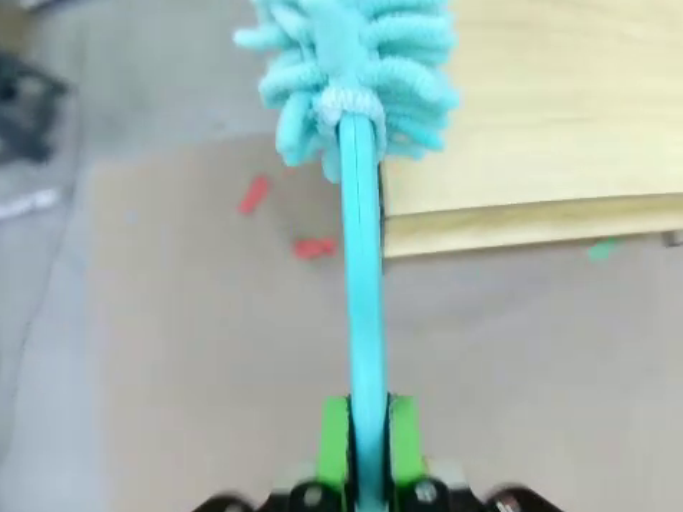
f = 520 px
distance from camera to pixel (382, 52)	0.14 m.
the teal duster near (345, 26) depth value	0.13 m.
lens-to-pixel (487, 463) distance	0.59 m.
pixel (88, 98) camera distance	1.74 m.
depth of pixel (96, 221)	0.68 m.
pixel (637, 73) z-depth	0.30 m.
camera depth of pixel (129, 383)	0.64 m.
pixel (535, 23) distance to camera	0.31 m.
